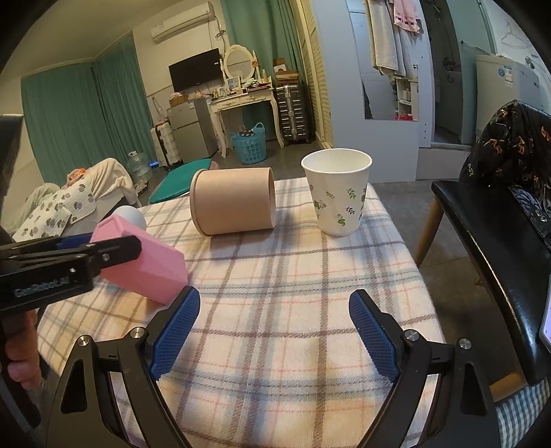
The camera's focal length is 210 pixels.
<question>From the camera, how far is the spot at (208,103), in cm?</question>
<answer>~231.6 cm</answer>
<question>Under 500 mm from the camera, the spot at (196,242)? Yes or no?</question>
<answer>Yes</answer>
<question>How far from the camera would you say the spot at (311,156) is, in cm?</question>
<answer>~22.4 cm</answer>
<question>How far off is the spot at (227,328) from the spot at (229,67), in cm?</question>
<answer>~284.2 cm</answer>
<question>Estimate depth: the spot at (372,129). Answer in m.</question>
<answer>~1.093 m</answer>
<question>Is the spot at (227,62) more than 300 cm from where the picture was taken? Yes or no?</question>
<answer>No</answer>
